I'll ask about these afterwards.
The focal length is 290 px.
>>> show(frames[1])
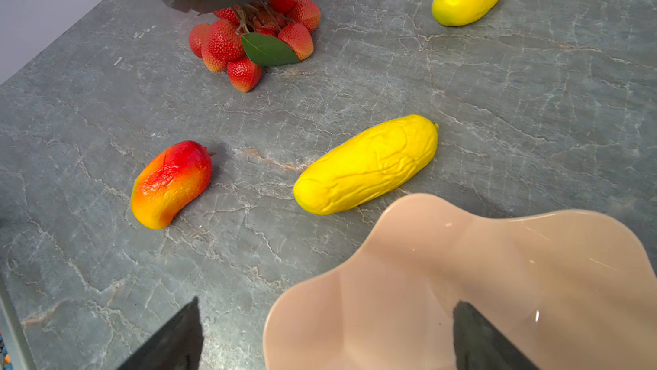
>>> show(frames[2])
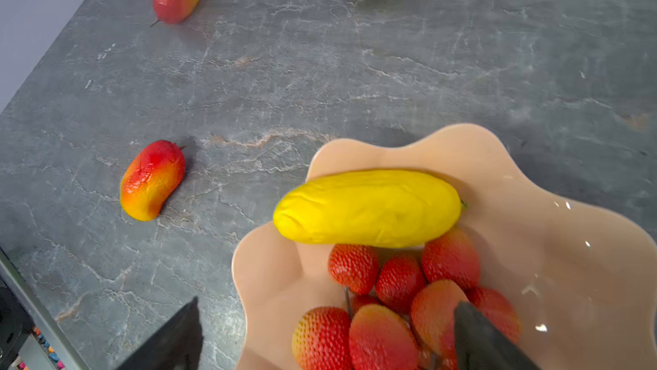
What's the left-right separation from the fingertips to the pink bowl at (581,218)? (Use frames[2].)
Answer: right: 14.7cm
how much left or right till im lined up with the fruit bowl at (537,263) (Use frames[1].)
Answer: right: 12.4cm
